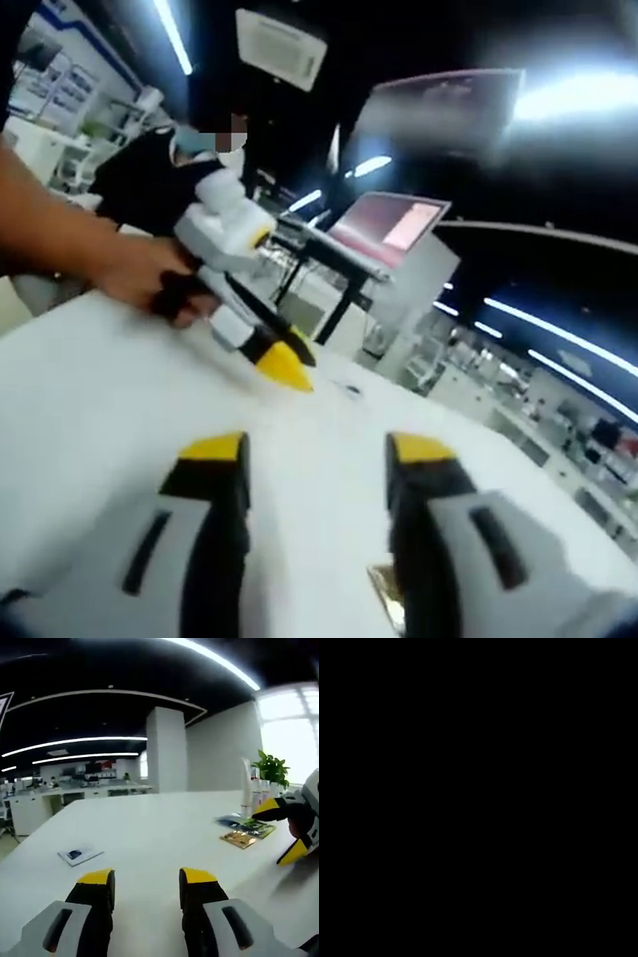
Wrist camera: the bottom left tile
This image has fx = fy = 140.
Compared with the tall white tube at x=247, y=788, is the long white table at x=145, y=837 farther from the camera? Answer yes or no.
no
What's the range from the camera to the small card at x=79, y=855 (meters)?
0.184 meters
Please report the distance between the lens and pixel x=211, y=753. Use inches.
128.5 inches
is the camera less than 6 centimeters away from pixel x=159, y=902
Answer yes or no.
no
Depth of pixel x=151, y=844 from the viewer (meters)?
0.245 meters
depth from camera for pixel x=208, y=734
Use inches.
127.5 inches
